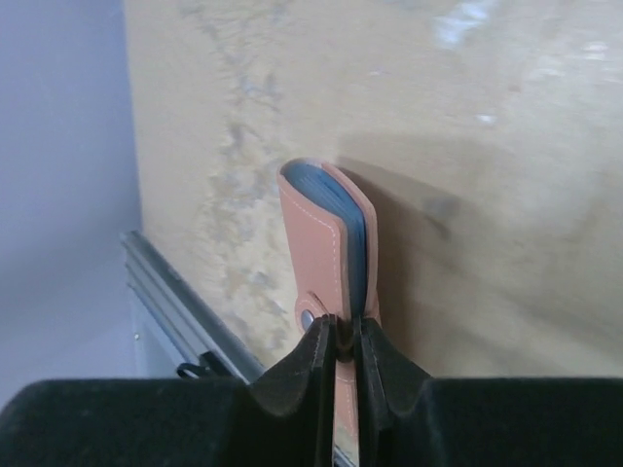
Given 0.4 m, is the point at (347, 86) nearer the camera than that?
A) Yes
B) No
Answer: A
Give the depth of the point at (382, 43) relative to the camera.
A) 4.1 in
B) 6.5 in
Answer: B
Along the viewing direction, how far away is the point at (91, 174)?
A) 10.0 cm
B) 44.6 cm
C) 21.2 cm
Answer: B
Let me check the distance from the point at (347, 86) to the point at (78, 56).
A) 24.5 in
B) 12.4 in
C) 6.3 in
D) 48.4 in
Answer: B
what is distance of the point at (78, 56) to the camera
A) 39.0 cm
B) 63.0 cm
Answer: A
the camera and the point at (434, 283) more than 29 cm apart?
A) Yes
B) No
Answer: B
